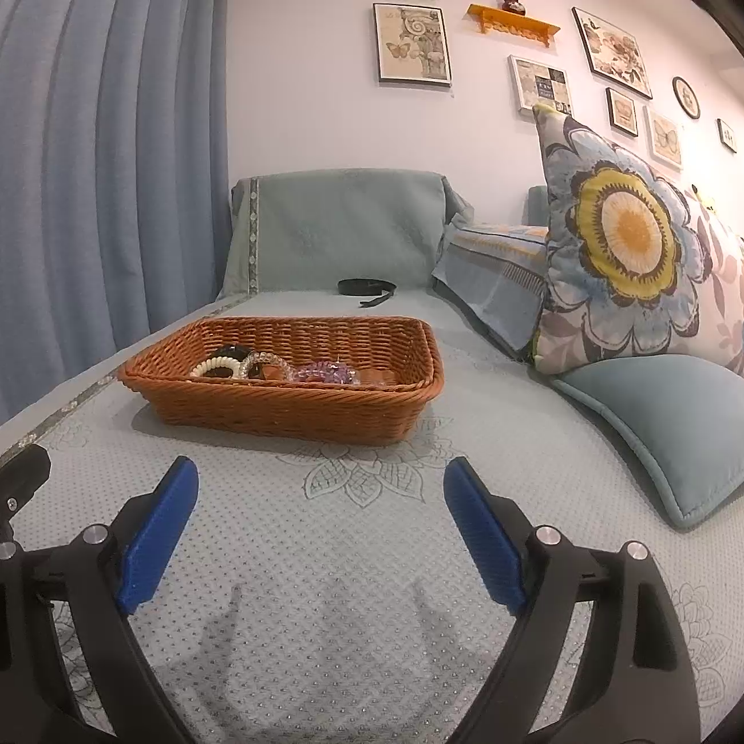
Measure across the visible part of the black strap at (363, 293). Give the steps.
Real size ~ 16.6 cm
Opposite edges: (340, 293), (393, 293)
Size in pixels = 393 - 340 = 53 px
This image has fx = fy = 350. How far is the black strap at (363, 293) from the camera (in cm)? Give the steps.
Depth = focal length * real size / size in pixels = 350 * 16.6 / 53 = 109.6 cm
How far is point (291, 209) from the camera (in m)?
1.158
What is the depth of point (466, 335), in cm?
61.2
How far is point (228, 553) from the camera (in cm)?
18.1
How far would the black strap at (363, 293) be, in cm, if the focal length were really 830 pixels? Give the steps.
Depth = focal length * real size / size in pixels = 830 * 16.6 / 53 = 260.0 cm
